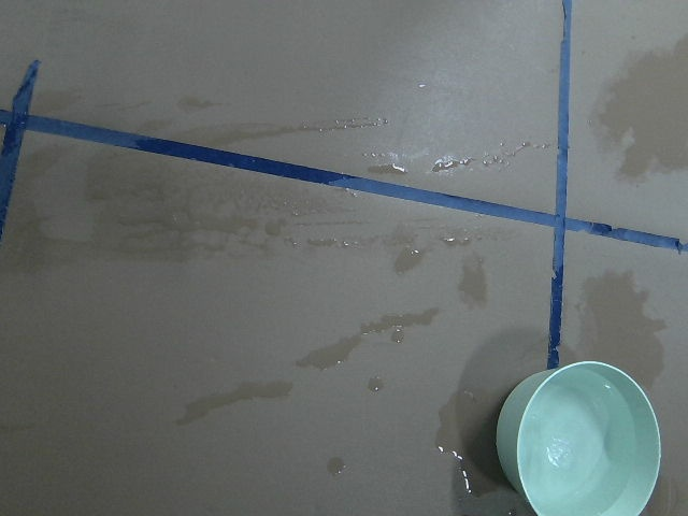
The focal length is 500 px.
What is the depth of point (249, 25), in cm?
35.5
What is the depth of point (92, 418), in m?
0.302
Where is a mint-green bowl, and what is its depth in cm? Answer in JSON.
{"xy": [578, 448], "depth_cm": 38.0}
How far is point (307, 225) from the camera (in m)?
0.351
